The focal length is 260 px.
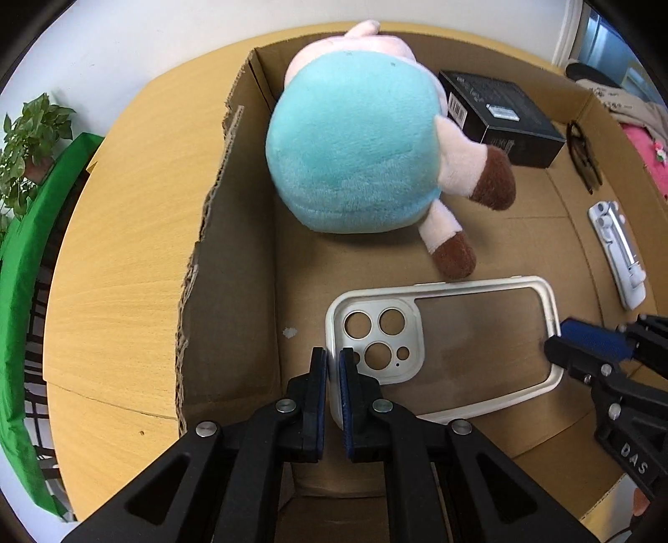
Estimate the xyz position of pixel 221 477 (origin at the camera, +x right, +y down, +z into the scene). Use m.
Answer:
(-0.032, 0.056, 0.055)

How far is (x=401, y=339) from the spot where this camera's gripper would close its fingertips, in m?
0.04

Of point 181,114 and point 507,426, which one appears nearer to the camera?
point 507,426

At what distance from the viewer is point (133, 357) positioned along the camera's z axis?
0.498 ft

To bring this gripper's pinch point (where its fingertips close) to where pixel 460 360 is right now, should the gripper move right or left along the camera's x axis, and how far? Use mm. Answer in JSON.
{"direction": "right", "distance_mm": 74}

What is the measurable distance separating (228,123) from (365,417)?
14.6 centimetres

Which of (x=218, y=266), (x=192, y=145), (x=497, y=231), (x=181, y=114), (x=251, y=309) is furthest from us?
(x=181, y=114)

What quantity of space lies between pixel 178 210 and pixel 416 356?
0.22 m

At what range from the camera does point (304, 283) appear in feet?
0.49

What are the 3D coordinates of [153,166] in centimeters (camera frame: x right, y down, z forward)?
(-20.5, -14.1, 22.1)

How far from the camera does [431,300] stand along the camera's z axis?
14.0 centimetres

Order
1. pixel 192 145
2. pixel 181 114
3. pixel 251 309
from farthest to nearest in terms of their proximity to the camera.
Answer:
1. pixel 181 114
2. pixel 192 145
3. pixel 251 309

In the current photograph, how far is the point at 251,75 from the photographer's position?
0.13 metres

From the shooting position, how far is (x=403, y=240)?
0.15 meters

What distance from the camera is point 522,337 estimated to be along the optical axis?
12.6 centimetres

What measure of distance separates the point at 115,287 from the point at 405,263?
243 mm

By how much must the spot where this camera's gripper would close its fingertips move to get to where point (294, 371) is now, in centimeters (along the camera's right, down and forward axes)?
(-1.9, 1.1, 0.5)

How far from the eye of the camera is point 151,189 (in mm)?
207

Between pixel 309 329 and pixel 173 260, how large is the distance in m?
0.12

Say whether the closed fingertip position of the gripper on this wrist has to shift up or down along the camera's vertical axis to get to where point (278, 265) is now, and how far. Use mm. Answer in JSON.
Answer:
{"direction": "up", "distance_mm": 49}

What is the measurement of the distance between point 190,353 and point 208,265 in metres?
0.03

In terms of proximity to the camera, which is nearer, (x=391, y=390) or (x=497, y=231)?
(x=391, y=390)

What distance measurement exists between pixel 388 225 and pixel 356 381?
0.231ft

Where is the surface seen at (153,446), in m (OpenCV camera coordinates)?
(-0.132, 0.118, 0.129)

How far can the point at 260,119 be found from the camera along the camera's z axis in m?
0.15

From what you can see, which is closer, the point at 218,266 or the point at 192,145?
the point at 218,266

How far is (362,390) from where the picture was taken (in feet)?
0.30
